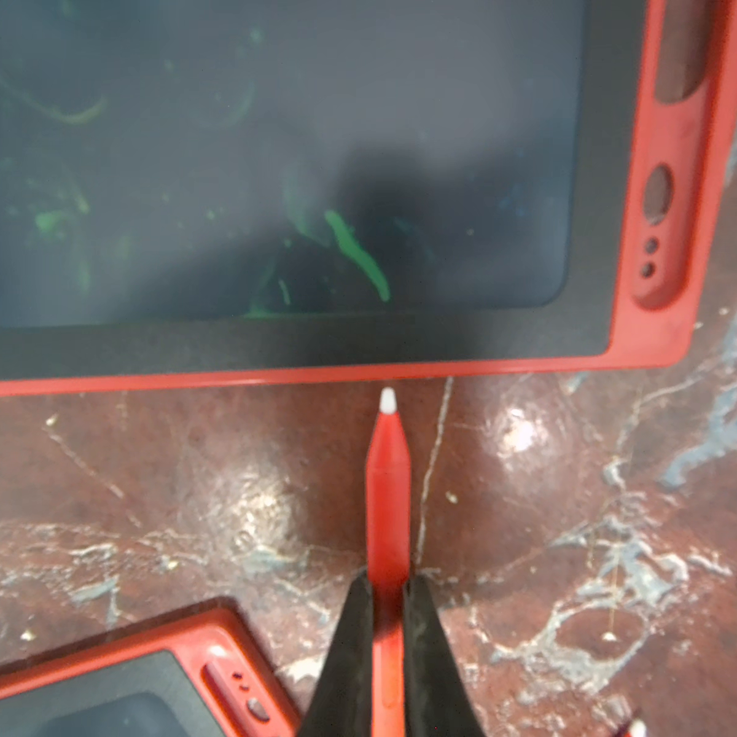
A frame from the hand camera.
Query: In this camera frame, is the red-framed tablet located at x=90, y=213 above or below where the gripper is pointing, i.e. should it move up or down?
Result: Up.
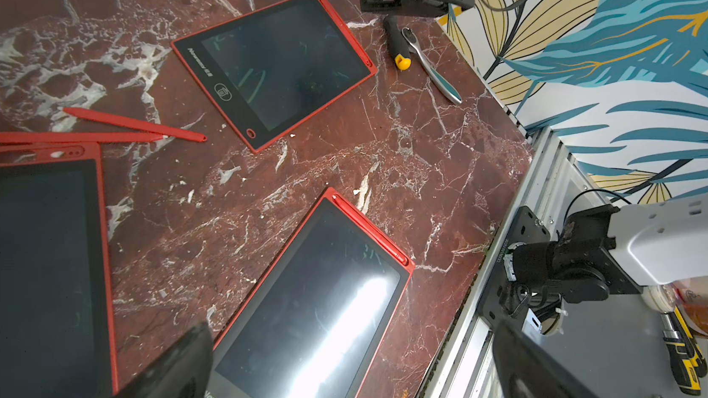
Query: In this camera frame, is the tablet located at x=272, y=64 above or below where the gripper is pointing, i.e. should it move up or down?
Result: Up.
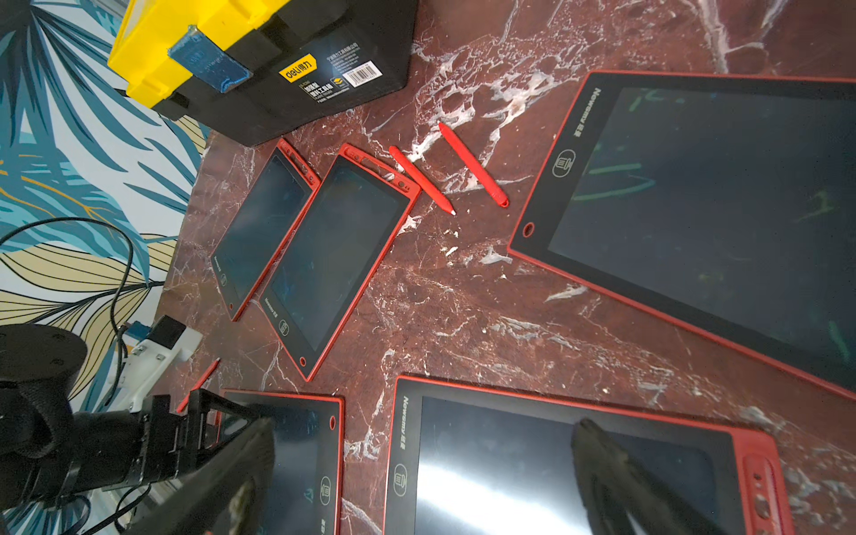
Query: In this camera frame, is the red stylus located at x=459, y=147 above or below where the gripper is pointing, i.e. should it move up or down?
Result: Up.
